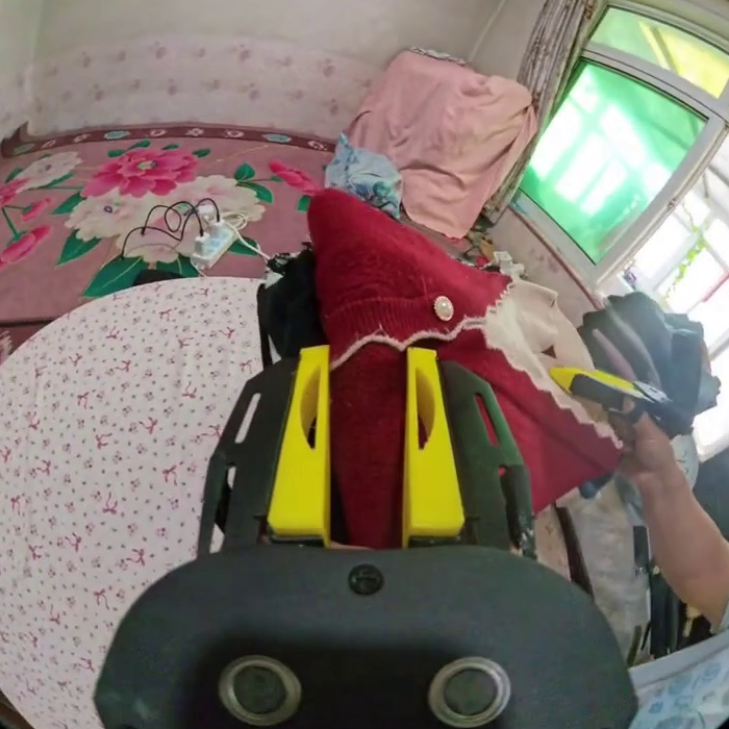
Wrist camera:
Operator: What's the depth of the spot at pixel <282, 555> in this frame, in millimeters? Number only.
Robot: 51
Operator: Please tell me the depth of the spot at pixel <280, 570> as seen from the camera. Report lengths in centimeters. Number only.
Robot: 4.8
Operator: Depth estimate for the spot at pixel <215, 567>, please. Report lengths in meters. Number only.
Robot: 0.047
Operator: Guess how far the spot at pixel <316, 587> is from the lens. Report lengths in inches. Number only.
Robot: 1.8
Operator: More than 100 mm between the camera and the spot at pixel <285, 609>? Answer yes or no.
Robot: no
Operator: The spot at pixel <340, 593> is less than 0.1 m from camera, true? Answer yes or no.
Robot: yes
